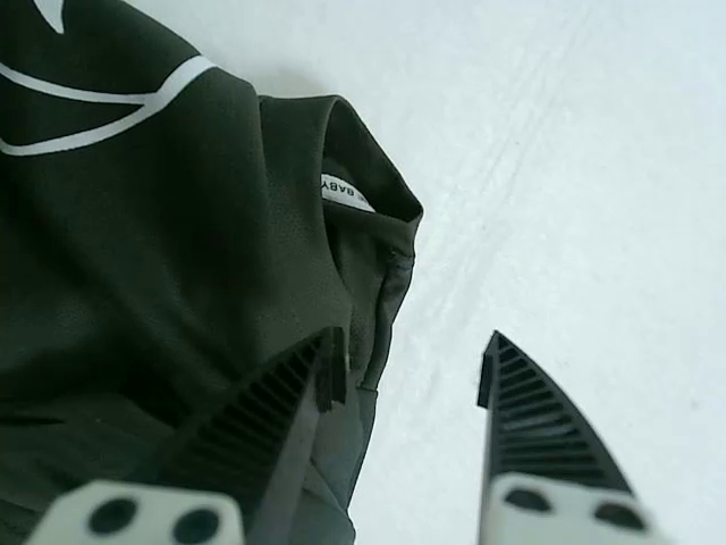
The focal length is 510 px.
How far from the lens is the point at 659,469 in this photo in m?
0.224

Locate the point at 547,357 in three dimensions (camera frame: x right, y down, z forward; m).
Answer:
(0.070, 0.034, 0.207)

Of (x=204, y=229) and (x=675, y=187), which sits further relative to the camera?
(x=675, y=187)

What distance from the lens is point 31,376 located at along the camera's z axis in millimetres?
146

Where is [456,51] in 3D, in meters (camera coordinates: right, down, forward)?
(0.031, -0.081, 0.189)

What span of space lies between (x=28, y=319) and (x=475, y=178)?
0.501 feet

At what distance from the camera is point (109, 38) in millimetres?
144

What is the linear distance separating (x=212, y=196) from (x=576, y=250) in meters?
0.142

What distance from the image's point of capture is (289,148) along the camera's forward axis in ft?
0.501

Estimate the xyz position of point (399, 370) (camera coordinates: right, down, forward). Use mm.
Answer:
(10, 37, 192)

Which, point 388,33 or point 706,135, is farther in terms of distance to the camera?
point 706,135

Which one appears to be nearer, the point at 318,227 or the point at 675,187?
the point at 318,227

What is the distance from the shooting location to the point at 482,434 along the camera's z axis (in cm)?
20.1

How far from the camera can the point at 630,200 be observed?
0.694ft

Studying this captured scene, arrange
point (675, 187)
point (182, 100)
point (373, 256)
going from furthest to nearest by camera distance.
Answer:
point (675, 187) > point (373, 256) > point (182, 100)

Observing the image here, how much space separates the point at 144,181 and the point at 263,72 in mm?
56

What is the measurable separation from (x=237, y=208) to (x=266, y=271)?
2.0 cm

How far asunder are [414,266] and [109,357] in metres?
0.104

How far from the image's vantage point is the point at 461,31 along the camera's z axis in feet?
0.619

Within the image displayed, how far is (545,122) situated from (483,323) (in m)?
0.082

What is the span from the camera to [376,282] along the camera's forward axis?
178 mm

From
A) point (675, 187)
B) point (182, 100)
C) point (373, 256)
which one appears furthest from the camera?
point (675, 187)

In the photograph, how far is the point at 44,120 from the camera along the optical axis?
143 mm
